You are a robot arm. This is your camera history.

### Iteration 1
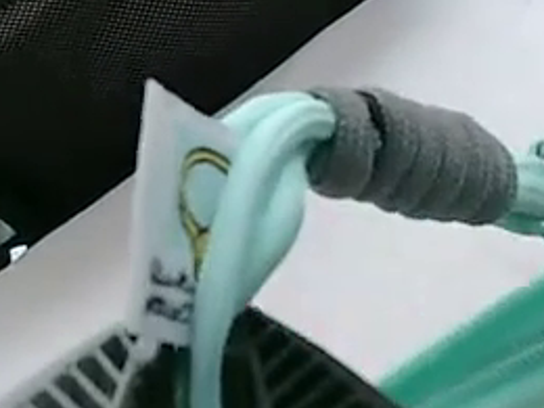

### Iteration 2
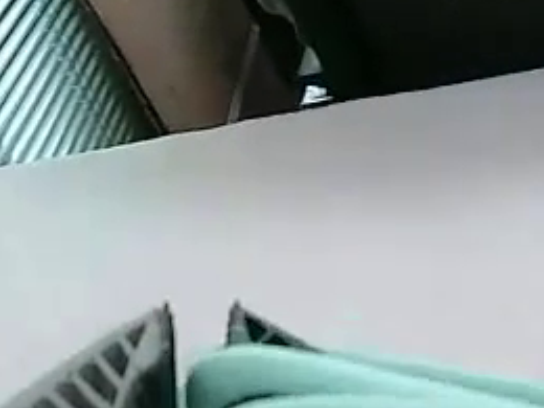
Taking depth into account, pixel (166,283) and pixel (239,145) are 3.9 inches apart.
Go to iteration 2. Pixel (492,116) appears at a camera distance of 17.8 inches.
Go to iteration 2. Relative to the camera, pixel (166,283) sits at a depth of 17.3 inches.
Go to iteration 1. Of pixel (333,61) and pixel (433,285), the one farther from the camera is pixel (333,61).
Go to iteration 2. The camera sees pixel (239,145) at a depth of 19.8 inches.
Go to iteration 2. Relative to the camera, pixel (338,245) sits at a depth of 16.6 inches.
